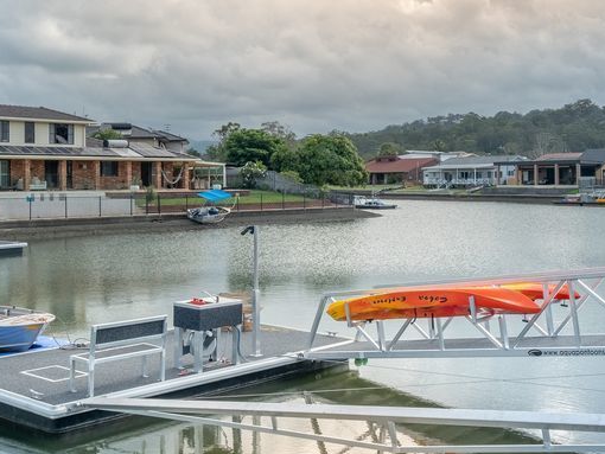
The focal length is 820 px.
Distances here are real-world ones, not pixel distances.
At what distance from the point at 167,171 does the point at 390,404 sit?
56204 millimetres

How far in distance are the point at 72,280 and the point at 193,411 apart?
1864 cm

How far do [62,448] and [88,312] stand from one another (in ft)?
35.6

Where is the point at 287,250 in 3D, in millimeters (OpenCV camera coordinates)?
(-718, 1130, 39968)

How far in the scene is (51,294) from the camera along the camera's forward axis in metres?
25.9

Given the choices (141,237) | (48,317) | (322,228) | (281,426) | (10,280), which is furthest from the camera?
(322,228)

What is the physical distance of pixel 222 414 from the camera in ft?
43.1

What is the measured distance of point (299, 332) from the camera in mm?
17257

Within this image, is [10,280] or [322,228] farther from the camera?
[322,228]

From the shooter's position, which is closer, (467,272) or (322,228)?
(467,272)

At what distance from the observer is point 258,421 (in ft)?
44.3

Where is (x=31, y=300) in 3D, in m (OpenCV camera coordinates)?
(-8.06, 2.17, 24.66)

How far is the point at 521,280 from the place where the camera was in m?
13.1

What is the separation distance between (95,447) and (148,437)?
0.80 m

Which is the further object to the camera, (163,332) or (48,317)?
(48,317)

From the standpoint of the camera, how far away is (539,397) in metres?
14.3

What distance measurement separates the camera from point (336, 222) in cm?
6115

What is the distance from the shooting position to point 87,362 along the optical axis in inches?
564

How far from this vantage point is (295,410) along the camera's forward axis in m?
8.80

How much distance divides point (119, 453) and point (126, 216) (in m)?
40.1

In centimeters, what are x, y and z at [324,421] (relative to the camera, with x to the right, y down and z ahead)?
(35, 309, 1331)

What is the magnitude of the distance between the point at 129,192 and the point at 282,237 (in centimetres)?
1450

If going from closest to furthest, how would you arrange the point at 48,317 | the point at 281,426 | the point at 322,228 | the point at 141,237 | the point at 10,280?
1. the point at 281,426
2. the point at 48,317
3. the point at 10,280
4. the point at 141,237
5. the point at 322,228
